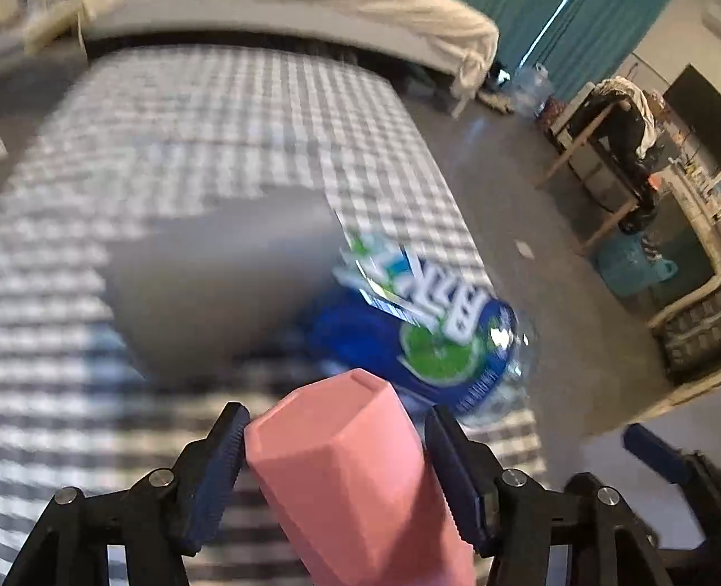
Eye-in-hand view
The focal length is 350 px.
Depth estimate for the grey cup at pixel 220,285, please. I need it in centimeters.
12.6 centimeters
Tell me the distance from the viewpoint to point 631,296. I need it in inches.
60.4 inches
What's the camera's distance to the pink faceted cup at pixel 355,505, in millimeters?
79 millimeters
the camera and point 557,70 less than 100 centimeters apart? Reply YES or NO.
NO
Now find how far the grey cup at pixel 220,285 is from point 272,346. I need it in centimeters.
6.6 centimeters
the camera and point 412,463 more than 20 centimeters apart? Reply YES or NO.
NO
